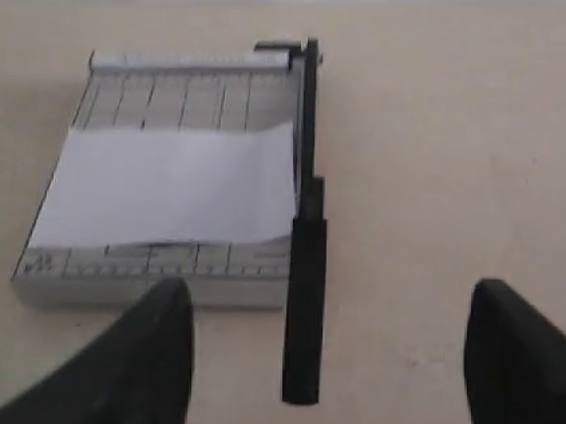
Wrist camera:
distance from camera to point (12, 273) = 47.5cm
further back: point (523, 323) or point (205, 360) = Point (205, 360)
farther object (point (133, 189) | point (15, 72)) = Point (15, 72)
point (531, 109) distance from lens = 53.9cm
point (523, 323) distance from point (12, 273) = 43.4cm
